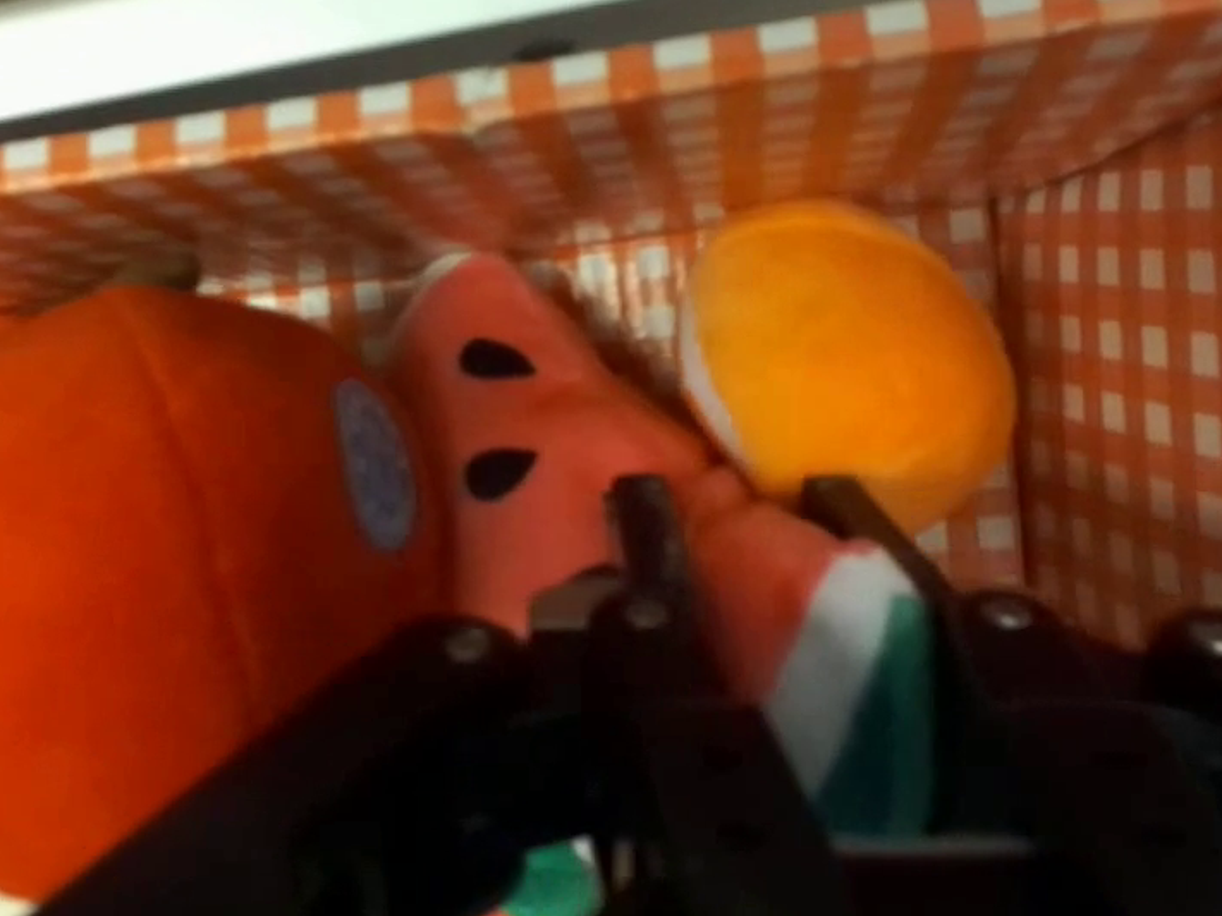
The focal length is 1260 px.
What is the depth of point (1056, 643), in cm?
12.2
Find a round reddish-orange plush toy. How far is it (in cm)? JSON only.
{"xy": [846, 366], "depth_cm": 17.3}
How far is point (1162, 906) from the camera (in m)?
0.08
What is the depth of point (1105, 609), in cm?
20.3
